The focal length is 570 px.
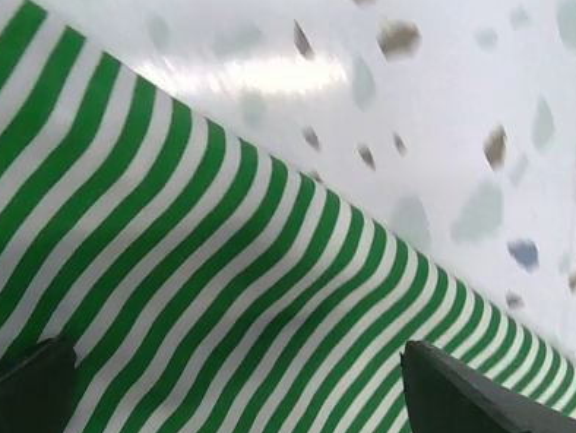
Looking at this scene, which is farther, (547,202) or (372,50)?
(547,202)

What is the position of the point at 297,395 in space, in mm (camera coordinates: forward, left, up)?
(173, -3, -56)

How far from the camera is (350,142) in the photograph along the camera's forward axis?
0.17 meters

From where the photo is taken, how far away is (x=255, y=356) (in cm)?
16.4

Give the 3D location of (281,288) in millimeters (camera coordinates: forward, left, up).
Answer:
(163, 2, -21)

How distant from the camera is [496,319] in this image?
205 mm

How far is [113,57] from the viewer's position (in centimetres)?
13.7

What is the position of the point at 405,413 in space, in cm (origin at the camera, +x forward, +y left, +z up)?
(19.4, -4.1, -6.8)

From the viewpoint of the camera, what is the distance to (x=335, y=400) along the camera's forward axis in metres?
0.18

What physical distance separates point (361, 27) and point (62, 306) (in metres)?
0.11

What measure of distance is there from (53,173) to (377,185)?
95 mm

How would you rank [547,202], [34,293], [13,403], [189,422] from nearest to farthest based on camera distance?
[13,403] → [34,293] → [189,422] → [547,202]

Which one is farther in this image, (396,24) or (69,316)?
(396,24)

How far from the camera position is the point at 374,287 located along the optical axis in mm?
176

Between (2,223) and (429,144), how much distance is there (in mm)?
125

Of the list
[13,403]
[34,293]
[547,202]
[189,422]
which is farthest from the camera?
[547,202]

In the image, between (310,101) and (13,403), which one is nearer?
(13,403)

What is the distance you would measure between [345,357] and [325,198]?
5.2 centimetres

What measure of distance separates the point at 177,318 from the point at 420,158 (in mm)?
90

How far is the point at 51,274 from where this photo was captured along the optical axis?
0.14m

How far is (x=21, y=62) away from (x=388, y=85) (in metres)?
0.10

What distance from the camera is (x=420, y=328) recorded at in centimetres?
18.8

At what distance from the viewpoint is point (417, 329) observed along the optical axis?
0.617 feet
